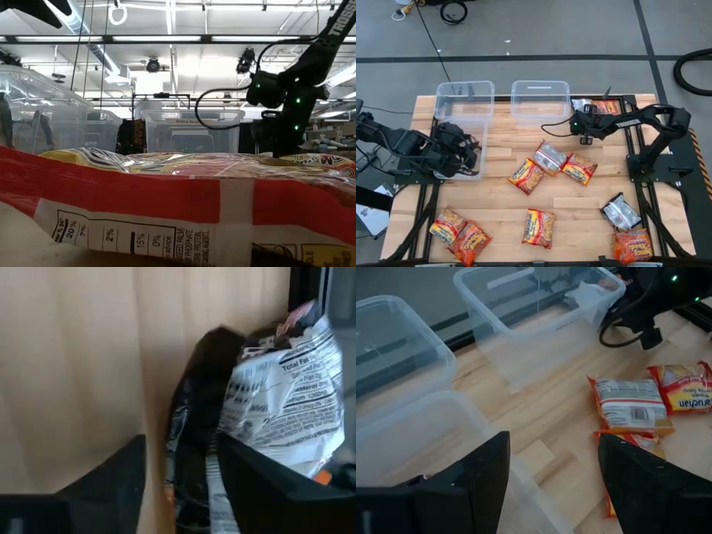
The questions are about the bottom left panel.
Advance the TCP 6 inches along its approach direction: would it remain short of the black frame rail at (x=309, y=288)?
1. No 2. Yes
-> 1. No
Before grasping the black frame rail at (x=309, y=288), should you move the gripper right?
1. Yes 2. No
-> 1. Yes
